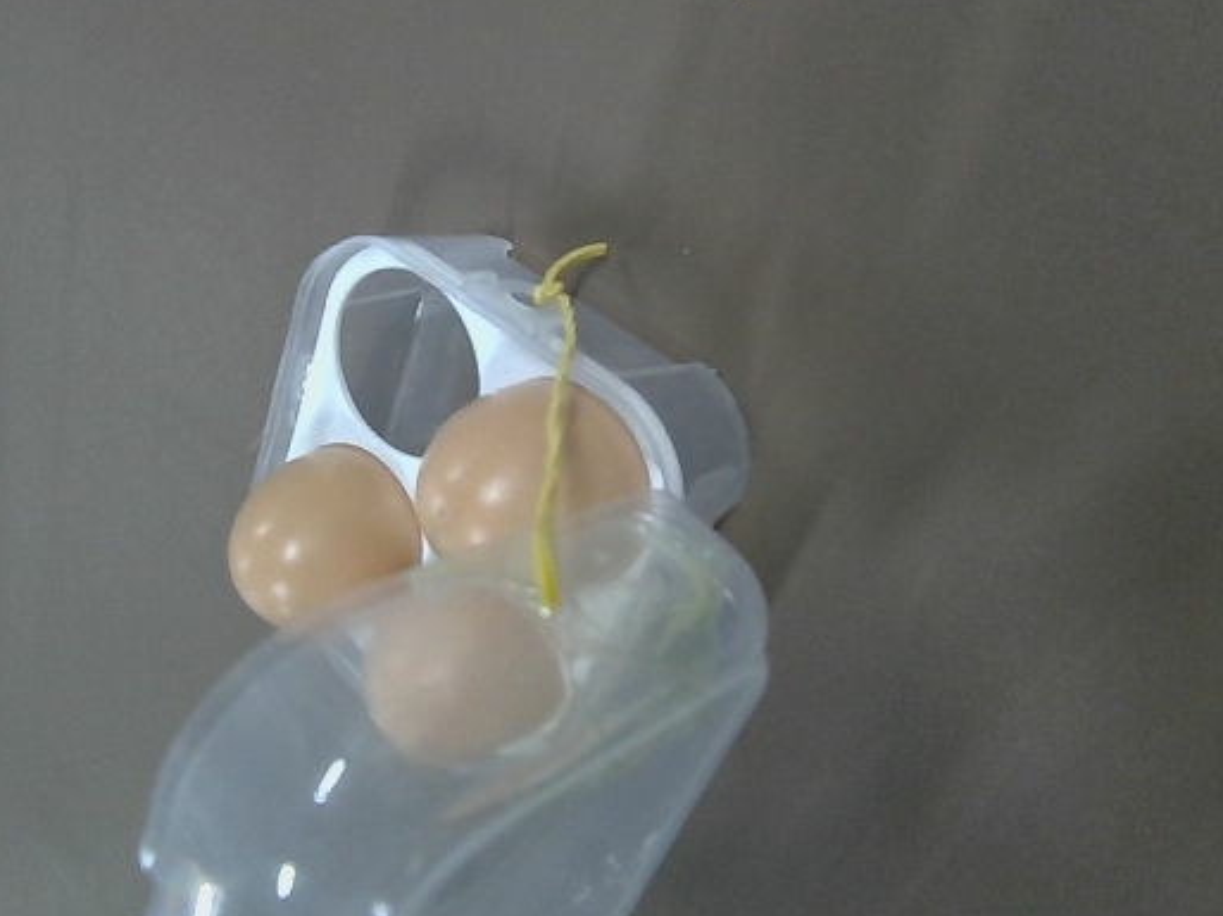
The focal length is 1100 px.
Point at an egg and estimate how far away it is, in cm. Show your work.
Location: (327, 526)
Edges: (231, 572), (404, 487)
Size in pixels = √((404 − 231)² + (572 − 487)²) = 193 px
Physical size ≈ 4.3 cm
Depth = focal length × physical size / size in pixels = 1100 × 4.3 / 193 = 24.5 cm
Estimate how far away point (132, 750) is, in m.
0.422
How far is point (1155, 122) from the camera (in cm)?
17.0
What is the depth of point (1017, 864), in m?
0.211
